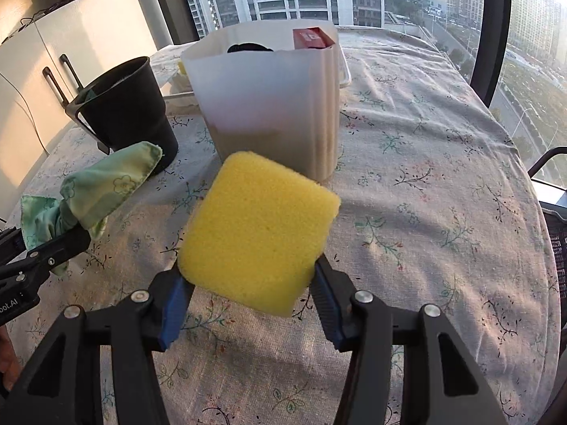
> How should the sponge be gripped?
Squeeze it gently from two opposite sides, since it is soft and compresses easily.
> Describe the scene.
A gripper holds a yellow sponge above a table covered with a floral cloth. Behind it are a pale open container with items inside and a black cup-like container, while another gripper on the left holds a green cloth. Windows in the background look out over a road and tall buildings.
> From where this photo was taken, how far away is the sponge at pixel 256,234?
Approximately 4.0in.
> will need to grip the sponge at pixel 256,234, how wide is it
Approximately 2.3in.
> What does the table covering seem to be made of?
Woven fabric
